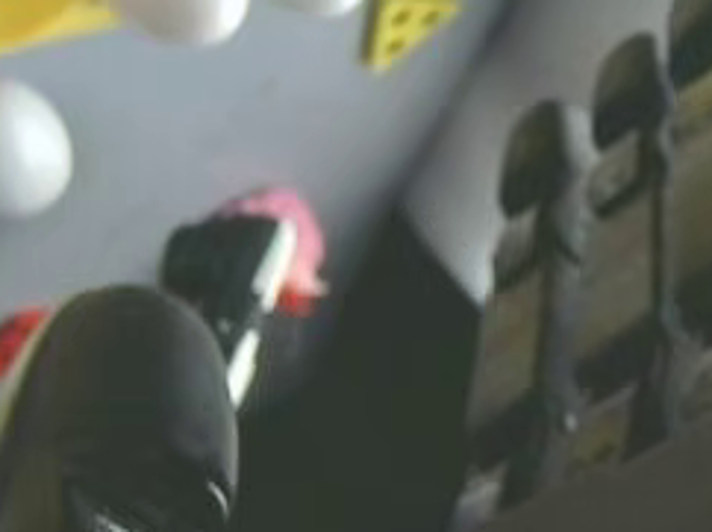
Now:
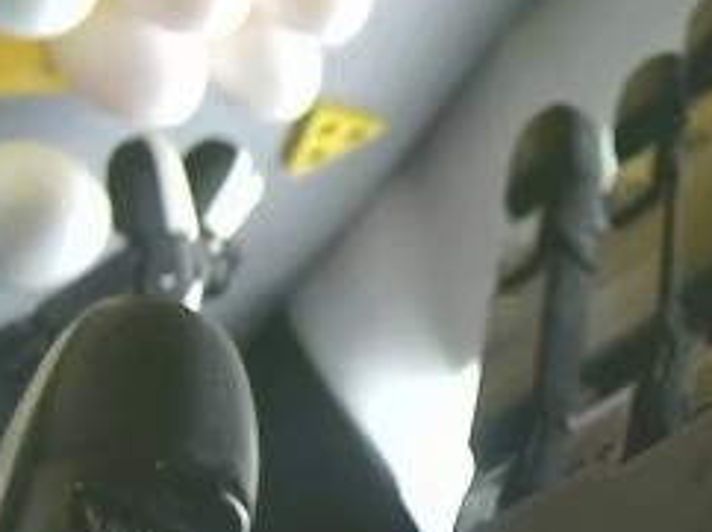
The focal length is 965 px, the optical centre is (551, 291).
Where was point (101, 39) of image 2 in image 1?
out of view
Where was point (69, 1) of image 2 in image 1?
out of view
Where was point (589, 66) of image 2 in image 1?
out of view
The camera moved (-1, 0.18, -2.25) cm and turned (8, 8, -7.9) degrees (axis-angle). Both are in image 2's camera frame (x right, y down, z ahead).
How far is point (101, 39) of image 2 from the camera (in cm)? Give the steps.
In image 1: out of view, so can't triangulate
Depth: about 29.0 cm
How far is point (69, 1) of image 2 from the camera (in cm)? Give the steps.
In image 1: out of view, so can't triangulate
Depth: about 24.1 cm
